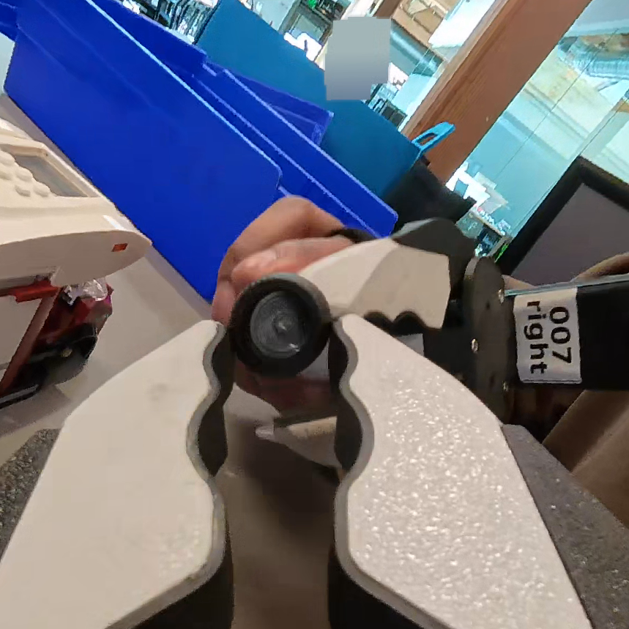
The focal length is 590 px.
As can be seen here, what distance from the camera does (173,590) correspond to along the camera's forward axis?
0.07 m

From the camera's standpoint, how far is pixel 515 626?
0.06 meters

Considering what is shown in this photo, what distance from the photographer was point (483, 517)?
77mm

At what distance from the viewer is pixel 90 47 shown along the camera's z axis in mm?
433

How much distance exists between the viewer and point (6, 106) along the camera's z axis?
46.8 cm

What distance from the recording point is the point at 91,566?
6.7 centimetres

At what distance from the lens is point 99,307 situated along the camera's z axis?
0.24 meters

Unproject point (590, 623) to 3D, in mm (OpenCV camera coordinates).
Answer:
(31, 35, 64)

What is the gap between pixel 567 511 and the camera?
0.259ft

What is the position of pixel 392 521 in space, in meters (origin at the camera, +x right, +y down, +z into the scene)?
(0.010, 0.028, 0.076)

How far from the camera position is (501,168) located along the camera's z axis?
486.3cm
